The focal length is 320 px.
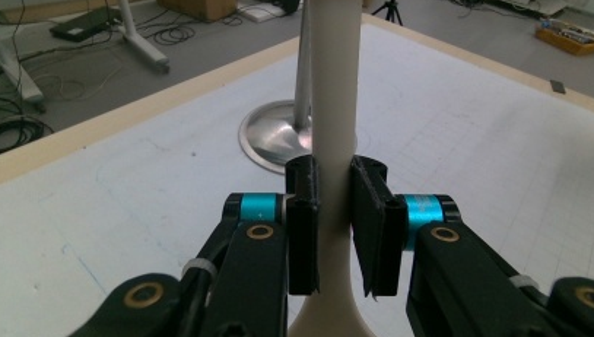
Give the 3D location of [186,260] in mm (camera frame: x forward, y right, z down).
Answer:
(276, -96, 80)

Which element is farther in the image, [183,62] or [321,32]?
[183,62]

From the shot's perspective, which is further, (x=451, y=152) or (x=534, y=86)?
(x=534, y=86)

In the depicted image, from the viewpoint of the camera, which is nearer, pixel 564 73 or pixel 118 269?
pixel 118 269

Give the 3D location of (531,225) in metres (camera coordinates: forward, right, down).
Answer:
(0.330, 0.250, 0.061)

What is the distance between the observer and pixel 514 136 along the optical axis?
1.446 ft

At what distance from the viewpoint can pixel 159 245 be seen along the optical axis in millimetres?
283

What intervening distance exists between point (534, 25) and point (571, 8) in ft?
2.967

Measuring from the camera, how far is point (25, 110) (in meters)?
1.362

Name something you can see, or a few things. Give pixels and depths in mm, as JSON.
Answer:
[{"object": "slotted spoon", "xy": [333, 139], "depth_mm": 92}]

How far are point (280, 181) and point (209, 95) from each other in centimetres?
19.2

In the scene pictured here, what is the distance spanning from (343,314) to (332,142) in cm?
5.5

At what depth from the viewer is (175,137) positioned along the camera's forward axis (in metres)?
0.385

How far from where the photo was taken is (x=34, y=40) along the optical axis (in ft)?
5.833

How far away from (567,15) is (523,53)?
1.353m

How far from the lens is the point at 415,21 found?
2520 mm

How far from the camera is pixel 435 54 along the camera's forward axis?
0.609 metres

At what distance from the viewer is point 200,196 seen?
0.326 meters
